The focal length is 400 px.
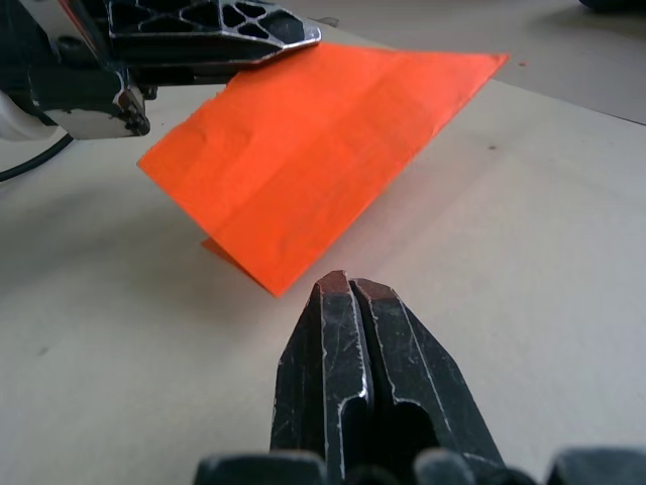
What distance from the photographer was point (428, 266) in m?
0.156

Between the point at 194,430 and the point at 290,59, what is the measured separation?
133mm

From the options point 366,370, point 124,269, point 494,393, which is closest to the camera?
point 366,370

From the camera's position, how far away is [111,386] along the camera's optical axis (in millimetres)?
139

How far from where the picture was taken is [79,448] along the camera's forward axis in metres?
0.127

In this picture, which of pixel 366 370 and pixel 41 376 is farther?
pixel 41 376

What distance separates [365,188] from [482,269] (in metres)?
0.057

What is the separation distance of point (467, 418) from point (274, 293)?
8.3cm

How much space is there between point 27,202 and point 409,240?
0.213 metres

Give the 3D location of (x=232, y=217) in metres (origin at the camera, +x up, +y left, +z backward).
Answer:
(0.008, 0.031, -0.134)

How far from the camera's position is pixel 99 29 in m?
0.119

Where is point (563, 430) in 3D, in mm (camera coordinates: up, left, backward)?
(-54, -67, -109)

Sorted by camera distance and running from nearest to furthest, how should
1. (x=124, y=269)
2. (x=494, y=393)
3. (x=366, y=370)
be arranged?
(x=366, y=370), (x=494, y=393), (x=124, y=269)

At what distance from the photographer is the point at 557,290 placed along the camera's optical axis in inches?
5.48

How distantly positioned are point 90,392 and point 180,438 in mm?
42

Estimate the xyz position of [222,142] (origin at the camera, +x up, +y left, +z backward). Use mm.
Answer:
(35, 36, -142)

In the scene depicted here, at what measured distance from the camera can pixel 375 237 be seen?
16.9cm

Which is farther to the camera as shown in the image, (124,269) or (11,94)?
(124,269)

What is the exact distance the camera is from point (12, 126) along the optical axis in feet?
0.453

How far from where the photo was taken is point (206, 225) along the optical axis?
0.134m

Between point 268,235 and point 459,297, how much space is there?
7.3 centimetres

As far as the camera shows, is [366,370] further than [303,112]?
No

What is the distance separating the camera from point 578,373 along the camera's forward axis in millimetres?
119
